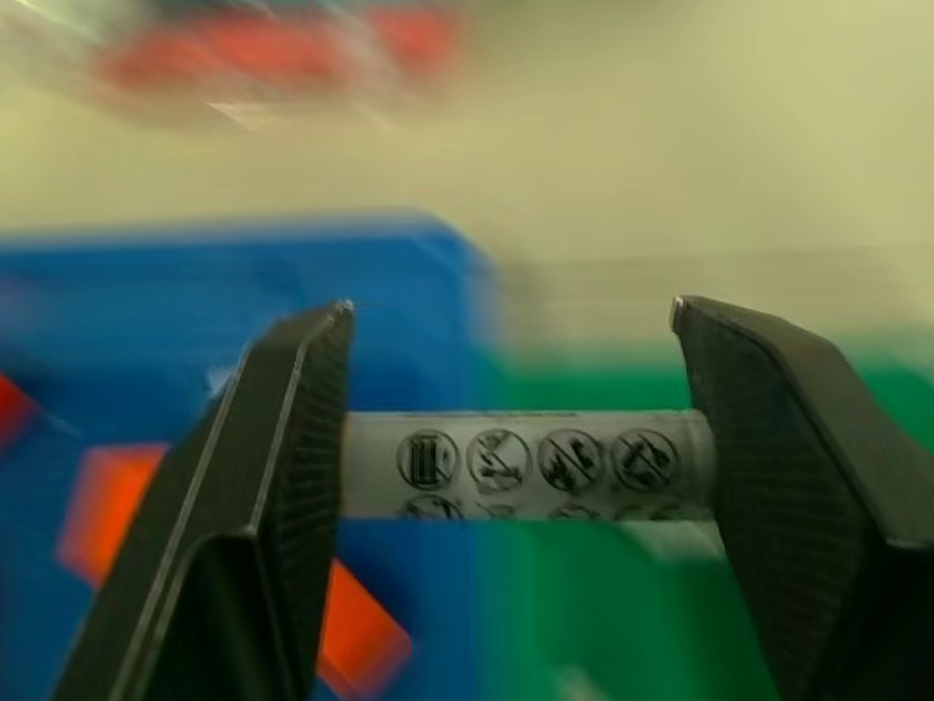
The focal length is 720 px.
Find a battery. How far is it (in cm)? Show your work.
Position in the image: (532, 461)
Endpoints: (527, 412), (527, 519)
Apparent span = 519 - 412 = 107 px
Actual span ≈ 1.3 cm
Depth = focal length · actual span / apparent span = 720 · 1.3 / 107 = 8.7 cm
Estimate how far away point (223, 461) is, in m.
0.064
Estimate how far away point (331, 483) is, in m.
0.083
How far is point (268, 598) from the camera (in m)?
0.061
